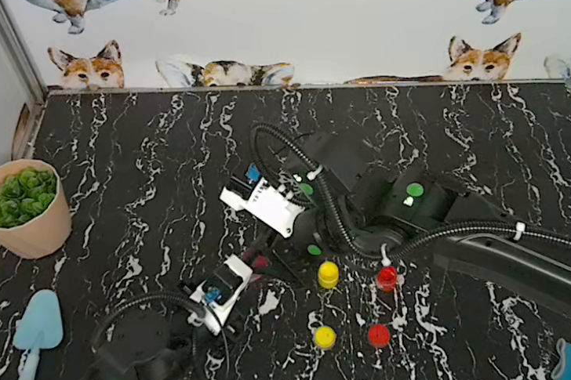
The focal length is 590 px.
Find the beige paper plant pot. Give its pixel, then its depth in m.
(33, 237), 0.905 m
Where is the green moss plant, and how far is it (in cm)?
(24, 193), 92.7 cm
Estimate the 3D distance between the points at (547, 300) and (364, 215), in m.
0.175
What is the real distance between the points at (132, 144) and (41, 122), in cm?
21.4
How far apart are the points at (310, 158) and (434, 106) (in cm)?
72.2
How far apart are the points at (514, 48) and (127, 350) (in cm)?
98.8
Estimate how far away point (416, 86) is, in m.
1.258
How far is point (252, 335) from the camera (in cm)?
90.3
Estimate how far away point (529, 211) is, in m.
1.044
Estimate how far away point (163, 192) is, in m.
1.079
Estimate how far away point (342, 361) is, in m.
0.876
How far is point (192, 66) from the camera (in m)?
1.260
